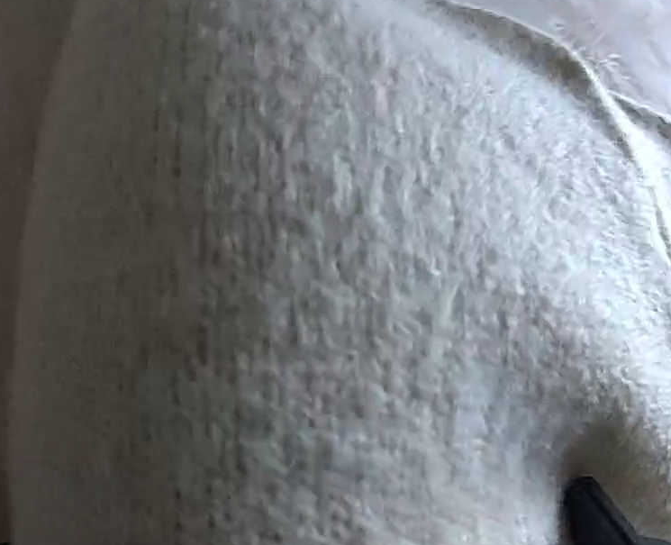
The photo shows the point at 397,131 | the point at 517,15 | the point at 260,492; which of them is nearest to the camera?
the point at 260,492

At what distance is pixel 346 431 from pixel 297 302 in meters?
0.019

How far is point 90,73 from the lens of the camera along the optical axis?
87 mm

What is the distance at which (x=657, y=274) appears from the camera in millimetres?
143

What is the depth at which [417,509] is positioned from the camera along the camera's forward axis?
76 mm

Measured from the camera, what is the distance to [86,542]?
0.060 metres

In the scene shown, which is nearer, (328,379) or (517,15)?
(328,379)

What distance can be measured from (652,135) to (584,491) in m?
0.166

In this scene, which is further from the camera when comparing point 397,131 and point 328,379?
point 397,131

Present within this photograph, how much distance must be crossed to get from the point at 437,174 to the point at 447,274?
0.019m

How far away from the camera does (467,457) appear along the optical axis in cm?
8.5

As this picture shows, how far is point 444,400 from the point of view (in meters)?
0.085

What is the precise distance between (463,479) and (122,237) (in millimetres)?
64

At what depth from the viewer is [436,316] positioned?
88 millimetres

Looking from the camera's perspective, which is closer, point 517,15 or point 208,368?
point 208,368

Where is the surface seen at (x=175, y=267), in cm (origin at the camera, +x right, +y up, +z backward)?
(-2.1, 0.1, -7.2)

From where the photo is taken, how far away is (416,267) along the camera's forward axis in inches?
3.49

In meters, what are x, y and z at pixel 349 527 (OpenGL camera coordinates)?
(0.002, -0.034, -0.068)

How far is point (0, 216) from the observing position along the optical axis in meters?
0.111

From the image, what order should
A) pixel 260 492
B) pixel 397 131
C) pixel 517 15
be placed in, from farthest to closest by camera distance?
1. pixel 517 15
2. pixel 397 131
3. pixel 260 492

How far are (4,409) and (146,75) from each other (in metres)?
0.072

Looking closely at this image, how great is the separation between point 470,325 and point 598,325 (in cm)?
4.1

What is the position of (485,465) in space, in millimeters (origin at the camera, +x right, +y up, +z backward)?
(25, -32, -87)
